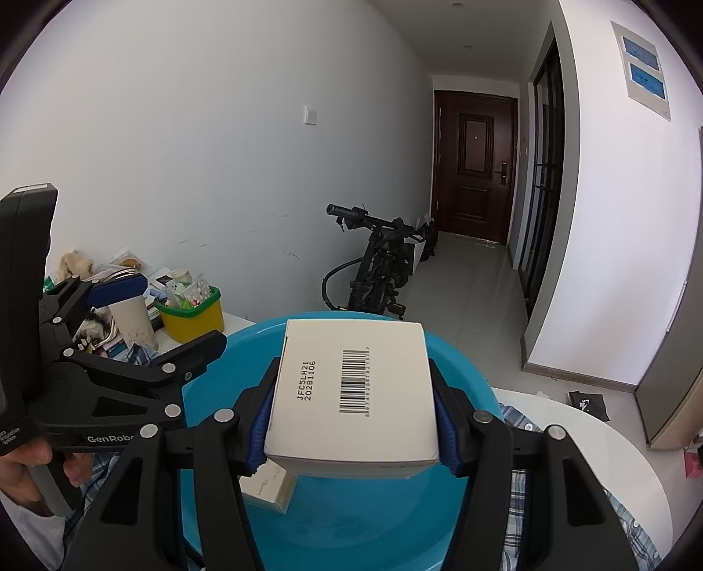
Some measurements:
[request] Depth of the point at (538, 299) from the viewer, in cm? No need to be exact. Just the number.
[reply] 136
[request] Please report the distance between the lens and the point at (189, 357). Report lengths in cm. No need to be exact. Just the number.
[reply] 12
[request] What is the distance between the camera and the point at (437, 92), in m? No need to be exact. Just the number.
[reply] 2.91
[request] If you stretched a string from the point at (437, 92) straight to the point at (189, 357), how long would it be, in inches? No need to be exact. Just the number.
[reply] 168
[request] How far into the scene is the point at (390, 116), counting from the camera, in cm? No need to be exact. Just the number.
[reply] 185
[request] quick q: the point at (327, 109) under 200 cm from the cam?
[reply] Yes.
